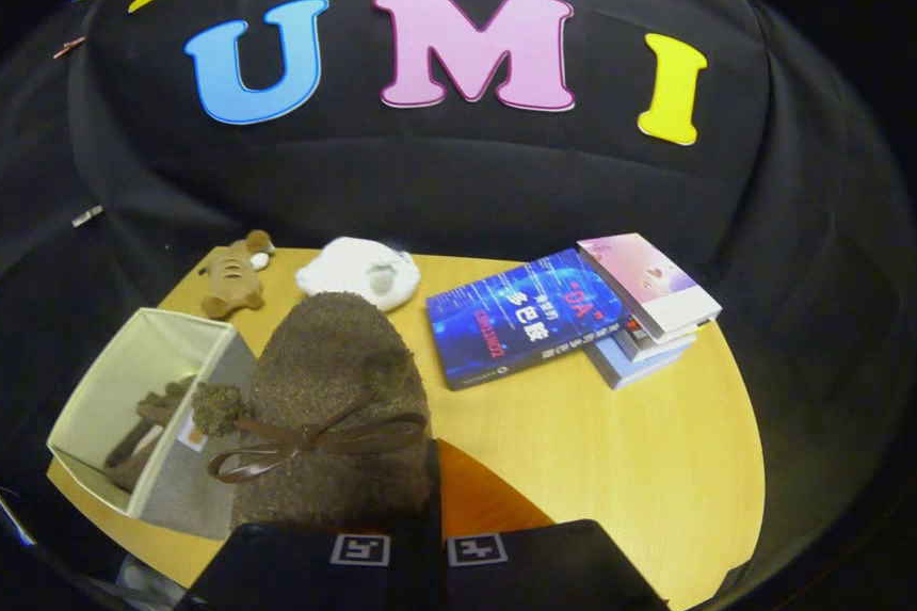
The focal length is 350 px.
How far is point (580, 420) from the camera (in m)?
0.406
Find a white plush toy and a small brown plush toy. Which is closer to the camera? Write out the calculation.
White plush toy: at (357, 266), depth ≈ 51.2 cm
Small brown plush toy: at (235, 285), depth ≈ 58.8 cm
Depths: 51.2 < 58.8
Answer: white plush toy
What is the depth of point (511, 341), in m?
0.448
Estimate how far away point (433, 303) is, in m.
0.547
